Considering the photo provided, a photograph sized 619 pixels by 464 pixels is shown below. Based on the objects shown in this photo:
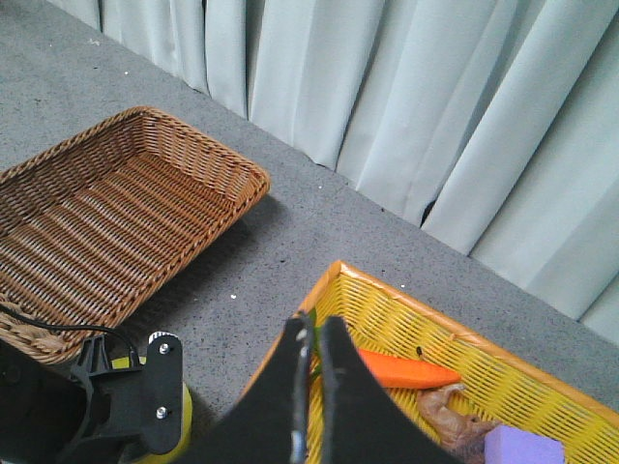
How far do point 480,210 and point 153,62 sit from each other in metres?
0.630

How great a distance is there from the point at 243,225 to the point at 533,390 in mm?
392

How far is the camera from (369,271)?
2.067 ft

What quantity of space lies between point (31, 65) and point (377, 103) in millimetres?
592

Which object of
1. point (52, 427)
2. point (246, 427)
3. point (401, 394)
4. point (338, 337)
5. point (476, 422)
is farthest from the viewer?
point (401, 394)

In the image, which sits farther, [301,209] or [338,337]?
[301,209]

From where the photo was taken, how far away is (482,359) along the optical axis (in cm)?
49.7

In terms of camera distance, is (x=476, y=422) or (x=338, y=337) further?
(x=476, y=422)

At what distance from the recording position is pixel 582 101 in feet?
1.681

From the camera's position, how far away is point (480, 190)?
60.2 cm

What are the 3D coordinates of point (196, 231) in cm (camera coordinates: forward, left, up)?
(60.5, 14.9, -1.2)

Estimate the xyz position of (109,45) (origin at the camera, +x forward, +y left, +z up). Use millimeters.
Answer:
(885, 377, 327)

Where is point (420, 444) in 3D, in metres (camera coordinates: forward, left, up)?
(0.064, -0.014, -0.030)

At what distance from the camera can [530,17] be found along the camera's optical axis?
0.475 m

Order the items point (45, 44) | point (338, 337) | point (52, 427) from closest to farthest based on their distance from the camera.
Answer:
point (338, 337) < point (52, 427) < point (45, 44)

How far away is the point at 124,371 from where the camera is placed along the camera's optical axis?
0.303 meters

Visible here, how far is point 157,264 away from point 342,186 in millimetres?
309

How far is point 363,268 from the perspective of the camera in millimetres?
632

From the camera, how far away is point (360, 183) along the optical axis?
718mm

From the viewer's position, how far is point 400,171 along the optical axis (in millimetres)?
641

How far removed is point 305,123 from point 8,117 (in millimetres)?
442

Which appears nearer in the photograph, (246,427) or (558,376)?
(246,427)

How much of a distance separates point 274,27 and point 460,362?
49.0cm
